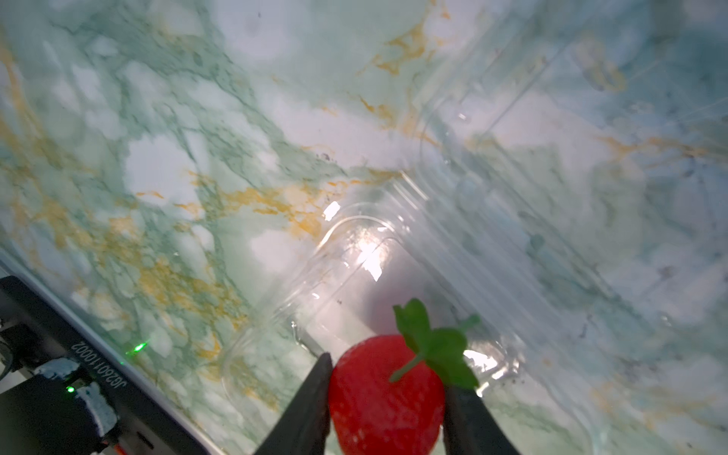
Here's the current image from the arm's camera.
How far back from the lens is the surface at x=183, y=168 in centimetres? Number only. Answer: 12.4
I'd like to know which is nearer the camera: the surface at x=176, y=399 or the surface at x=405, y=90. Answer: surface at x=405, y=90
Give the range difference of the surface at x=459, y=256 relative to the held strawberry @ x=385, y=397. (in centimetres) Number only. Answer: 2.3
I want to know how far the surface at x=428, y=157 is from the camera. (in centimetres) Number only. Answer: 9.2
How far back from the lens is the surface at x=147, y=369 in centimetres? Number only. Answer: 16.9
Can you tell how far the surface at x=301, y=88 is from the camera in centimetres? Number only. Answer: 9.9
